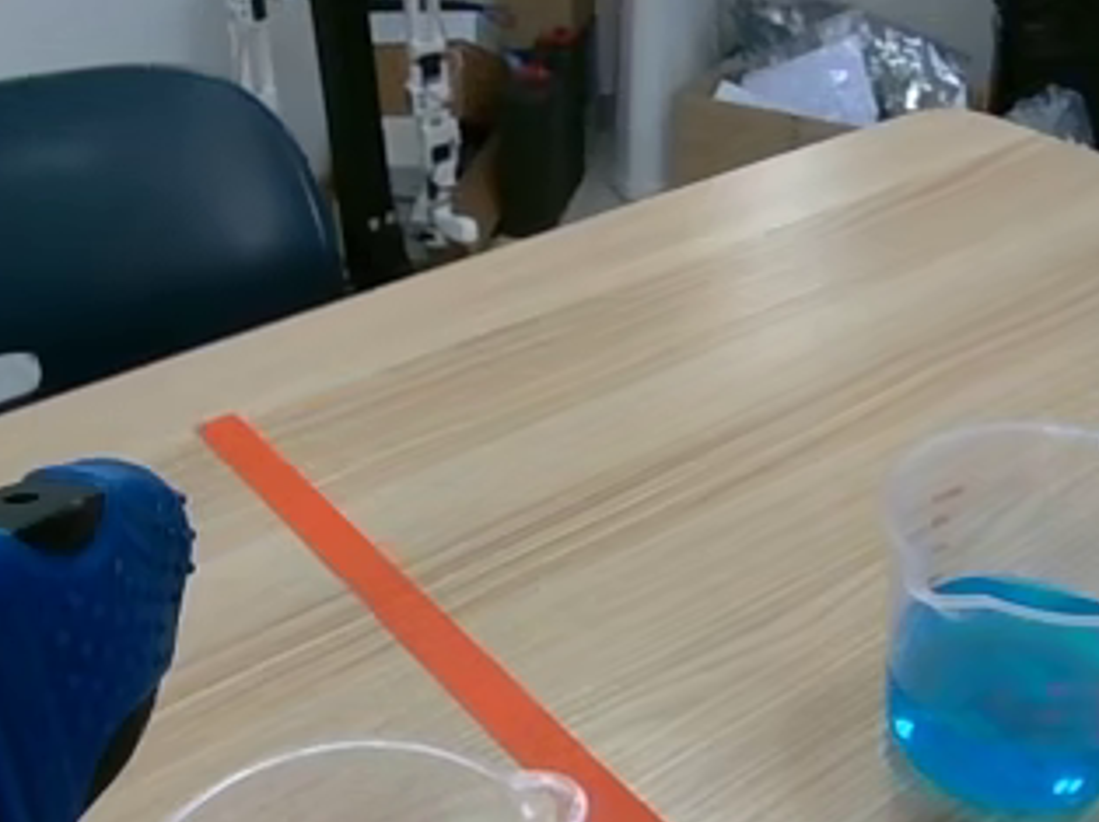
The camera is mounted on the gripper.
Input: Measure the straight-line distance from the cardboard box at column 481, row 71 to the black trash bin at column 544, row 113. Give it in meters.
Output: 0.132 metres or so.
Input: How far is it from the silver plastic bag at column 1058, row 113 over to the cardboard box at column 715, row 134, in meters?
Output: Roughly 0.589 metres in a straight line.
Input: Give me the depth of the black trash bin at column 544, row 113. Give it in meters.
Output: About 2.470 metres.
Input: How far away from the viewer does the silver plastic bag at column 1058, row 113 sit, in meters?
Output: I'd say 2.332 metres.
